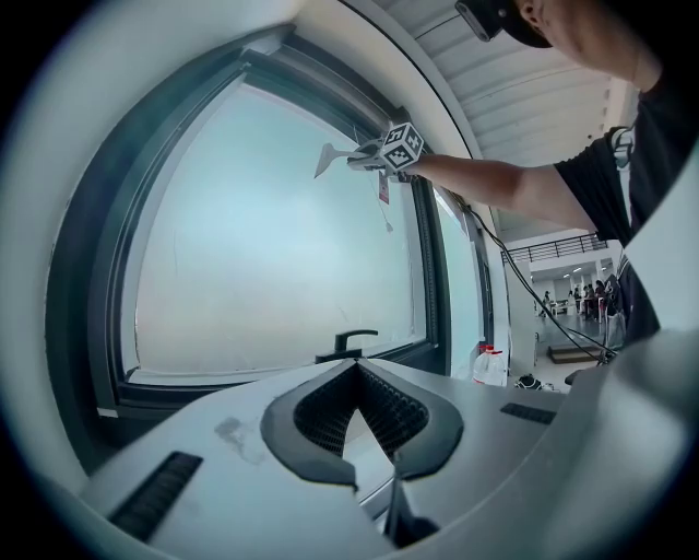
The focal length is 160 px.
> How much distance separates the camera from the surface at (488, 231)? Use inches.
95.9
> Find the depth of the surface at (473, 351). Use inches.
54.3
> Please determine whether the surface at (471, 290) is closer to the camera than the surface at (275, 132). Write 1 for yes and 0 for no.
0
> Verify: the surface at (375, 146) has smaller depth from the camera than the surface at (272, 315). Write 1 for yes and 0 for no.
0
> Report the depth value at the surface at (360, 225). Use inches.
19.2
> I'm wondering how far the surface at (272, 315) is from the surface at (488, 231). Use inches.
139.0
